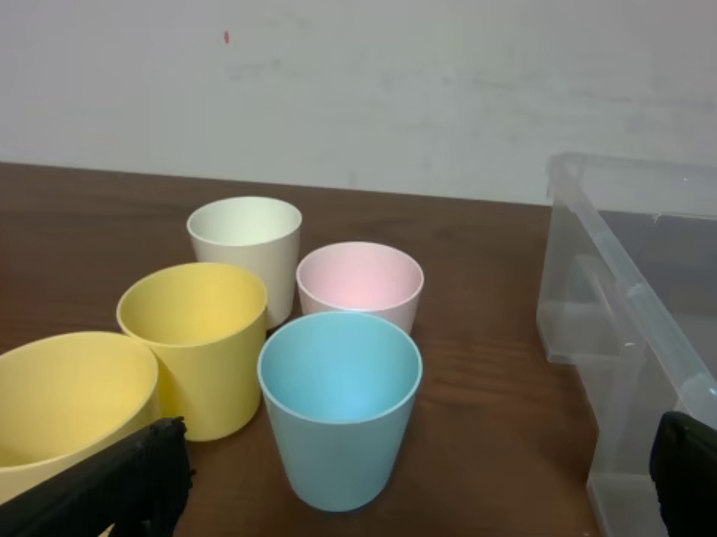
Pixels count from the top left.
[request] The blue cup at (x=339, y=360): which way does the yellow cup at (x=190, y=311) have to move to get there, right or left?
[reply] Right.
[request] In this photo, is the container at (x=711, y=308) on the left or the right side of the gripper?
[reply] Right.
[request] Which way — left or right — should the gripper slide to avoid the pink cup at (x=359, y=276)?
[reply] Right.
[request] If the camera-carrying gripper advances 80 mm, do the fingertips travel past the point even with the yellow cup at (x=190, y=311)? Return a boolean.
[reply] False
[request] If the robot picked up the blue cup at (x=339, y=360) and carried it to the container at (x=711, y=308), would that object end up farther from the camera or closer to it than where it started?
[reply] Farther.
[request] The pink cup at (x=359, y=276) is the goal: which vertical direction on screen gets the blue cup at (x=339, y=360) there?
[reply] Up.
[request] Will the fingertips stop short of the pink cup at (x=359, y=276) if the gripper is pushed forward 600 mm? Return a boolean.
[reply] False
